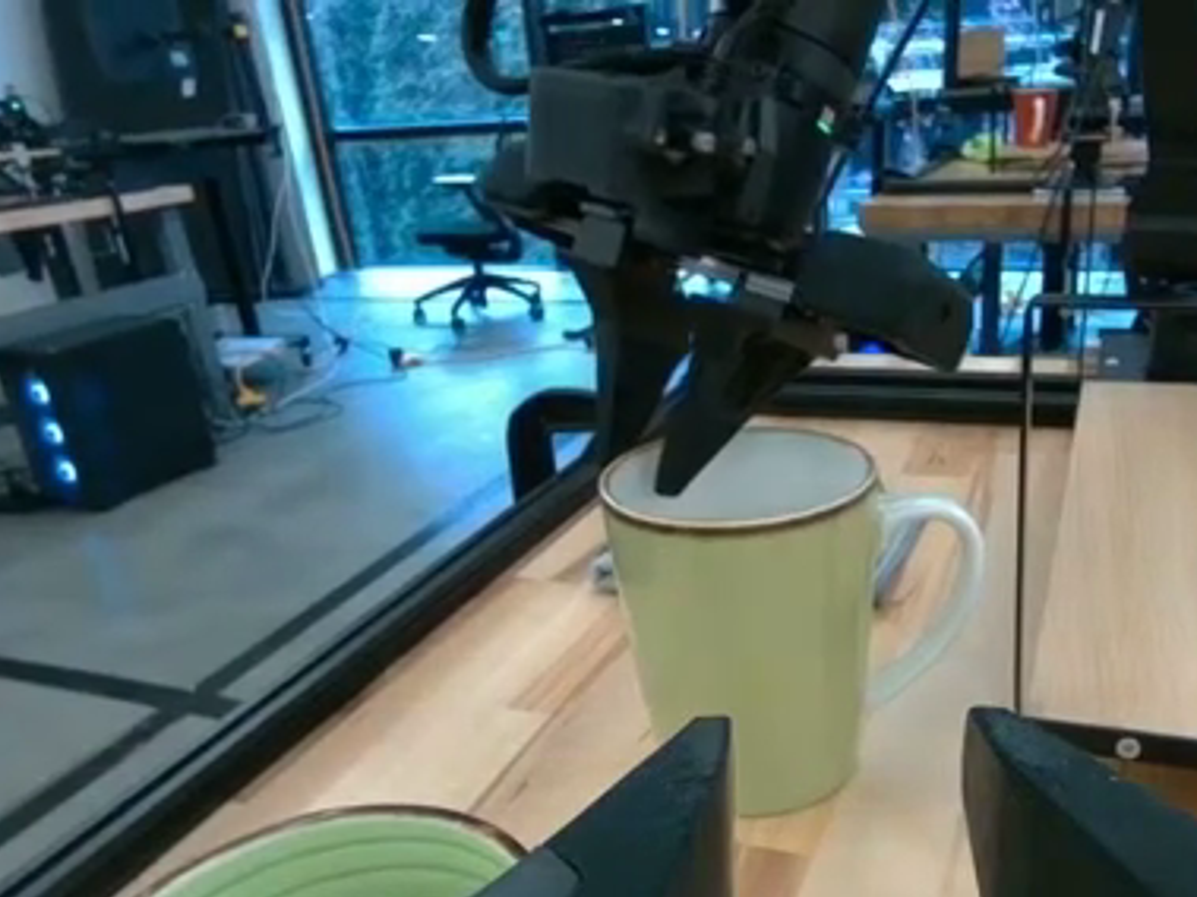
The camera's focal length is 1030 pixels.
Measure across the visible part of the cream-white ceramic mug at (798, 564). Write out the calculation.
Physical size ≈ 13.4 cm
Edges: (772, 427), (841, 787)
Apparent size = √((841 − 772)² + (787 − 427)²) = 367 px
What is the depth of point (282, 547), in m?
2.809
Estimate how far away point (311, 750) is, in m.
0.426
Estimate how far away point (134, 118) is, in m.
3.855
